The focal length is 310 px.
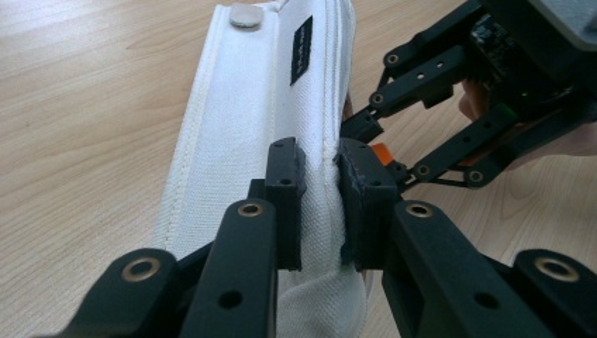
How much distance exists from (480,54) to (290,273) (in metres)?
0.132

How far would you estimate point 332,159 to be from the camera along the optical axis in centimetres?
10.9

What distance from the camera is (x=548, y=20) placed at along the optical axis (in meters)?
0.107

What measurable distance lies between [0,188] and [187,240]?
103 millimetres

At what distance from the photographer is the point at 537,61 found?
12.1 cm

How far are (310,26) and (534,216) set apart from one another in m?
0.227

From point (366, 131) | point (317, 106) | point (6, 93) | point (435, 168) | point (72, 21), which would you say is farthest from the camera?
point (72, 21)

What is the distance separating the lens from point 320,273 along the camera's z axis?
94mm

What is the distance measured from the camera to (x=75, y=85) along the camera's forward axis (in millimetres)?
201

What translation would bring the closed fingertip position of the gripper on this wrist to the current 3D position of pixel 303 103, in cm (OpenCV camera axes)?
(-0.8, -3.0, 1.8)

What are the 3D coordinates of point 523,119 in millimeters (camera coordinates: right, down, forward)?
(99, -22, 134)

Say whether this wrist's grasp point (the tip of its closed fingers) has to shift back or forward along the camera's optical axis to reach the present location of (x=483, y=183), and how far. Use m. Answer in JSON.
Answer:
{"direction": "forward", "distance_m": 0.024}

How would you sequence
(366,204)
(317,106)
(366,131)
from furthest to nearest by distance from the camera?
1. (366,131)
2. (317,106)
3. (366,204)

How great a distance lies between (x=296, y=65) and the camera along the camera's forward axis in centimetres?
15.4

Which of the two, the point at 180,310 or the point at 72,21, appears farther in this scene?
the point at 72,21

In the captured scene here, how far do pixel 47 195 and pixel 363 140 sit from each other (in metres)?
0.176

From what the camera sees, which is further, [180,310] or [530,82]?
[530,82]

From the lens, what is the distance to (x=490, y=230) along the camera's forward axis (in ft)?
0.732

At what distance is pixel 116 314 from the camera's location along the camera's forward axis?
0.048m

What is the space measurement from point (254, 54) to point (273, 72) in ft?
0.085

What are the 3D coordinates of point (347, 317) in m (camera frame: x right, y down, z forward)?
(0.015, 0.046, 0.094)

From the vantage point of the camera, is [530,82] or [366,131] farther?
[366,131]

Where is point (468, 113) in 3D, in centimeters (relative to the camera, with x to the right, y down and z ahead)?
(10.5, -3.5, 18.8)

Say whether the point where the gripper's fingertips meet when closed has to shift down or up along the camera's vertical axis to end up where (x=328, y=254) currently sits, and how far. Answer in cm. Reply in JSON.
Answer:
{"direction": "down", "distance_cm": 2.4}

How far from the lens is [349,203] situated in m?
0.093

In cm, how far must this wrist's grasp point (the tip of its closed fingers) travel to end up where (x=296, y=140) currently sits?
1.9

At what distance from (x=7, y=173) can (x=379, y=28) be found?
32.3cm
